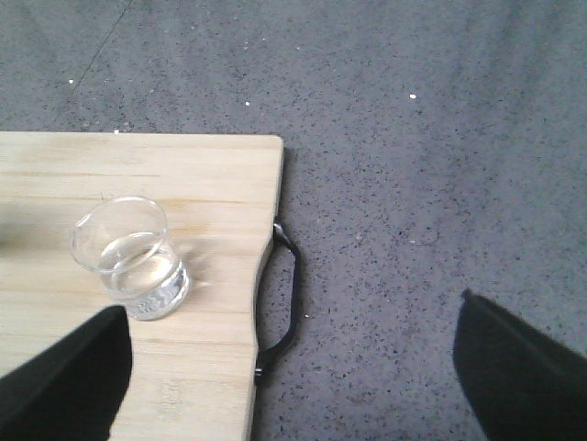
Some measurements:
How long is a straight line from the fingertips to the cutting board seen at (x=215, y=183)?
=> Roughly 23.2 cm.
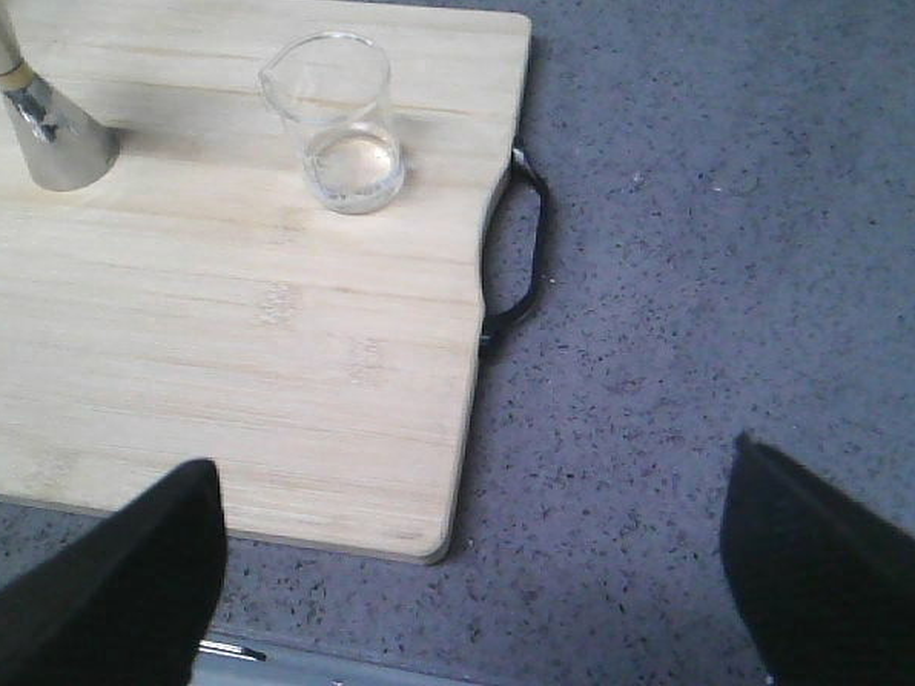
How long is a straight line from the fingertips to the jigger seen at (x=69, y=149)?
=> Roughly 29.8 cm.
